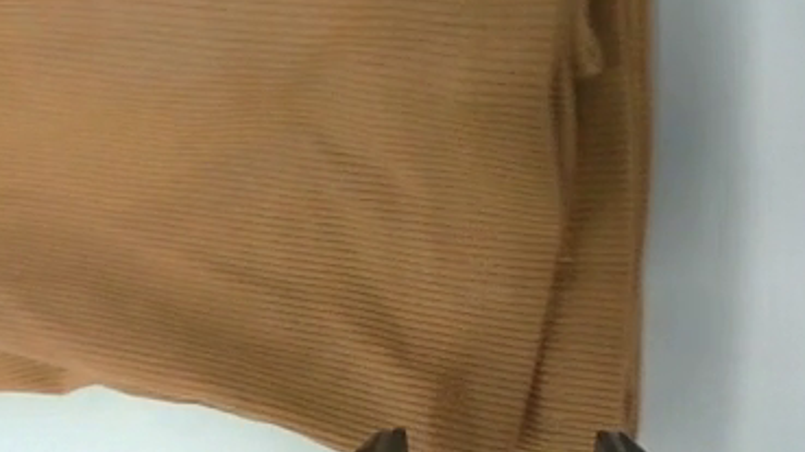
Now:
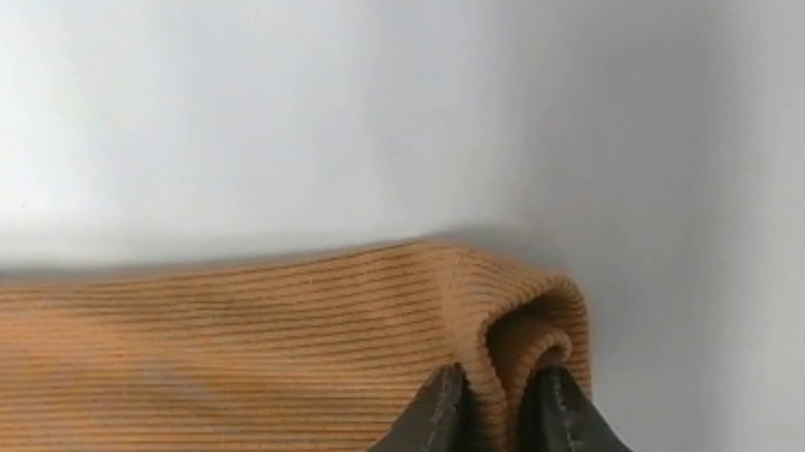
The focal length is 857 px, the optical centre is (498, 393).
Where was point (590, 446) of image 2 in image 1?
on the gripper
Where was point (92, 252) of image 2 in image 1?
out of view
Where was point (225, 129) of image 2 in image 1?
out of view
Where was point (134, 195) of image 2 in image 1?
out of view
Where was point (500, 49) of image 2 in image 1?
out of view
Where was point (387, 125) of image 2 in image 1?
out of view
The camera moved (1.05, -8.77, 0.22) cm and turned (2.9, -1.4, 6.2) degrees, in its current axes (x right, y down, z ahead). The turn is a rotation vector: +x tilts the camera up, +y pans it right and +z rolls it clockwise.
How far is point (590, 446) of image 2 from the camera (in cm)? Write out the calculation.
In image 1: it moves with the camera, so can't triangulate
Depth by eye ~ 10.6 cm
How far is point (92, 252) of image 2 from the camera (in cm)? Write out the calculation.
In image 1: out of view, so can't triangulate
Depth by eye ~ 17.8 cm
